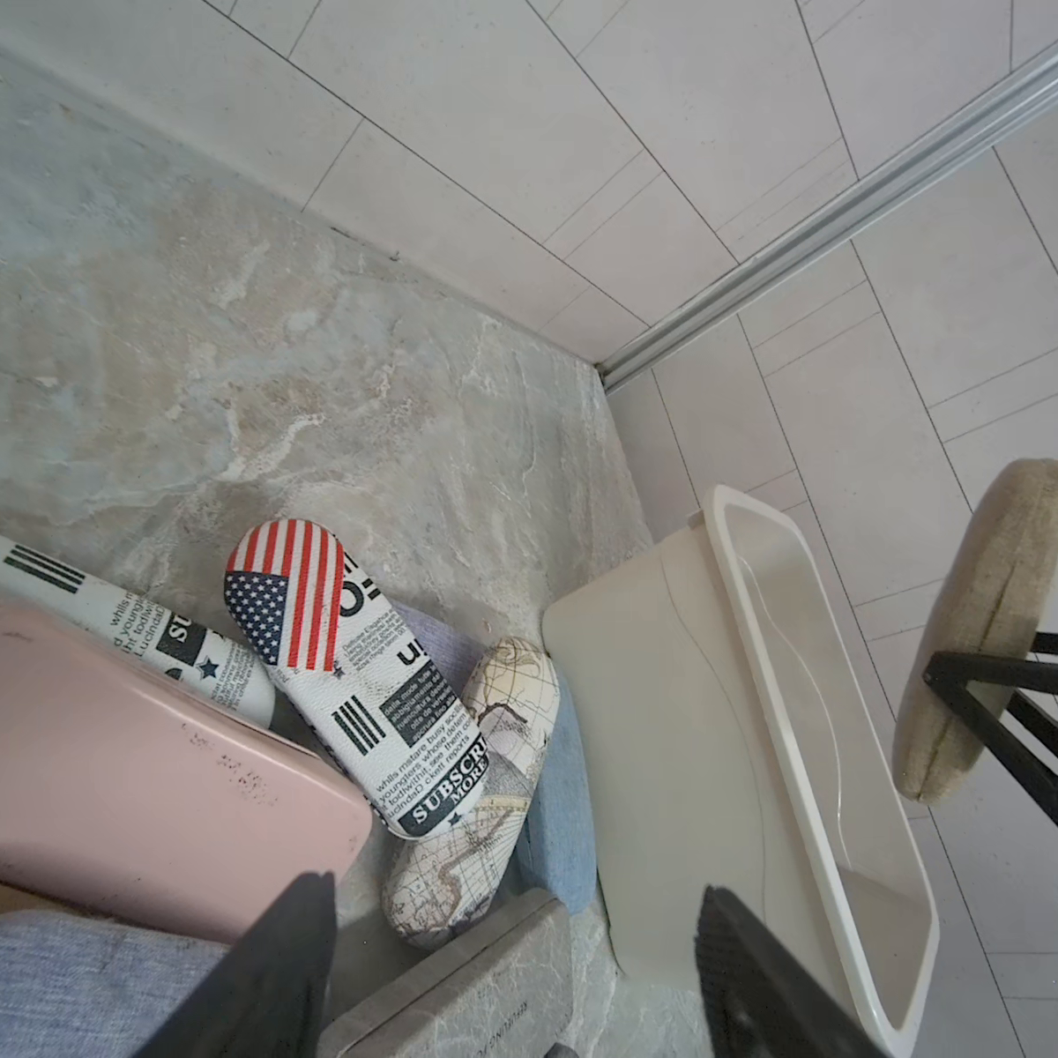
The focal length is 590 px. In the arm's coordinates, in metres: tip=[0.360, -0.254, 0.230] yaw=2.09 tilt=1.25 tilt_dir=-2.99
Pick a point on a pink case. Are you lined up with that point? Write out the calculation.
Pink case: at (37, 765)
Where the gripper would land if lowered vertically: (155, 941)
Gap right in the image ≈ -0.045 m
Gap up in the image ≈ 0.043 m
Image right, in the arm's axes = (cos(yaw), sin(yaw)) = (cos(2.09), sin(2.09)) = (-0.496, 0.868)
Image up, in the arm's axes = (-sin(yaw), cos(yaw)) = (-0.868, -0.496)
Move = gap right · image right + gap up · image up = -0.045 · (-0.496, 0.868) + 0.043 · (-0.868, -0.496) = (-0.015, -0.060) m
New position = tip + move = (0.360, -0.254) + (-0.015, -0.060) = (0.345, -0.314) m
Length of the move = √((-0.015)² + (-0.060)²) = 0.062 m
Lined up (within 0.02 m)? 0.062 ≥ 0.02, so no
